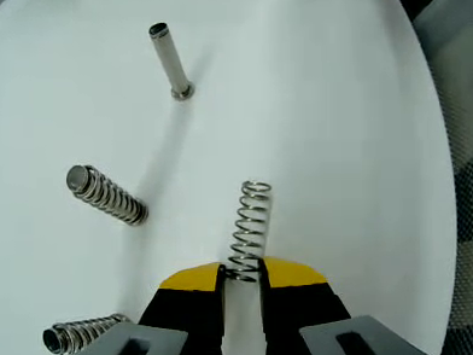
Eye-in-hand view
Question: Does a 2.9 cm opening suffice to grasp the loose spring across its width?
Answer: Yes.

